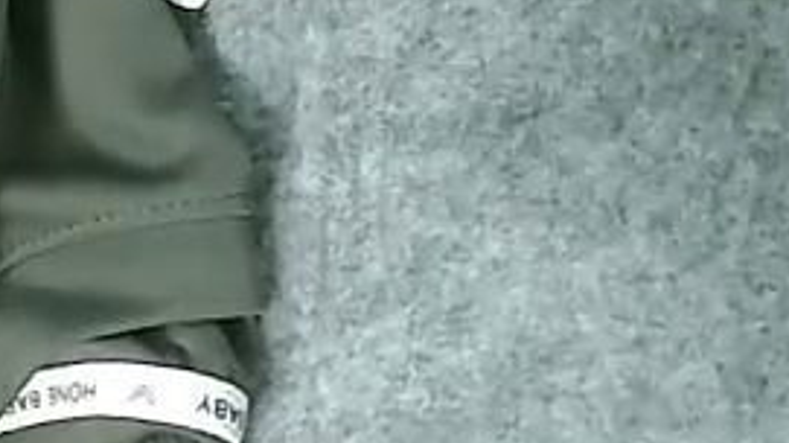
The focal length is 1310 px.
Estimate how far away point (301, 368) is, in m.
0.250
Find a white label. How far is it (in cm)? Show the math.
Location: (152, 394)
Opposite edges: (14, 396), (247, 408)
Size in pixels = √((247 - 14)² + (408 - 396)²) = 233 px
Physical size ≈ 4.4 cm
Distance = focal length · physical size / size in pixels = 1310 · 4.4 / 233 = 24.7 cm
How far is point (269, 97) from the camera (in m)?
0.245
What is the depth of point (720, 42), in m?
0.233
